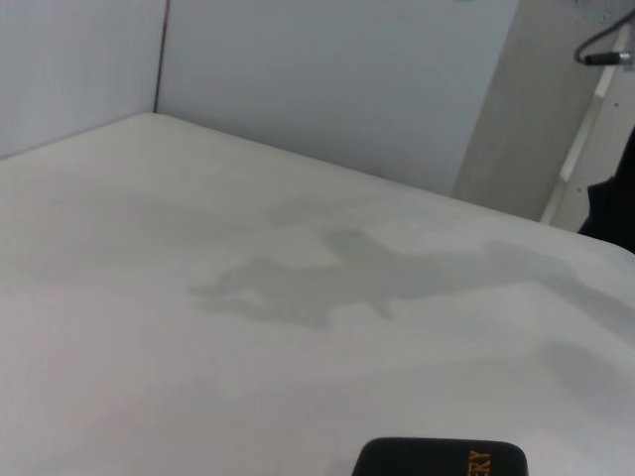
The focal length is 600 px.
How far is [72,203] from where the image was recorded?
47.1cm

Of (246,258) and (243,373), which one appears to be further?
(246,258)

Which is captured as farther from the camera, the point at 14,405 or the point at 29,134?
the point at 29,134

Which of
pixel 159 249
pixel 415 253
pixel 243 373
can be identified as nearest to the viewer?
pixel 243 373

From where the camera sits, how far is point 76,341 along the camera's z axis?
32.2cm

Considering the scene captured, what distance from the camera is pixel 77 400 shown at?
0.284m

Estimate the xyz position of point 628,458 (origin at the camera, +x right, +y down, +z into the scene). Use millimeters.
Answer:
(176, 121, 337)

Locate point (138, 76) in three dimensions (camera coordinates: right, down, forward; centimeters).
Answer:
(-20.3, -19.3, 71.6)

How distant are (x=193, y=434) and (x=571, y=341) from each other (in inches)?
11.76

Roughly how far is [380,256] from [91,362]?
0.269m

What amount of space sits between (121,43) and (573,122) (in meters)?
1.380

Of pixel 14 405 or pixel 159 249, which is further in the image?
pixel 159 249

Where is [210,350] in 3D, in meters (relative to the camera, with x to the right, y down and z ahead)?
(-0.056, 0.062, 0.340)

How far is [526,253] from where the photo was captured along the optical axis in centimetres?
60.1

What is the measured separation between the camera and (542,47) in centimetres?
161.1

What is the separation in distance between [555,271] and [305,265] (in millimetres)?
257

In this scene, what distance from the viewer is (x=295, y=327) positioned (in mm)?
380

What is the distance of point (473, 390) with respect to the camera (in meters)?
0.362

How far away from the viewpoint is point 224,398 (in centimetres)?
30.6

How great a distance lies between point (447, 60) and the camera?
711 mm

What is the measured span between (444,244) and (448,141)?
0.730 feet

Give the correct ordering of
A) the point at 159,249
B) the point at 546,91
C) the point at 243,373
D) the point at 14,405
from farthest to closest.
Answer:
the point at 546,91 > the point at 159,249 > the point at 243,373 > the point at 14,405

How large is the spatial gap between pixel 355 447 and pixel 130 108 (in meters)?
0.546
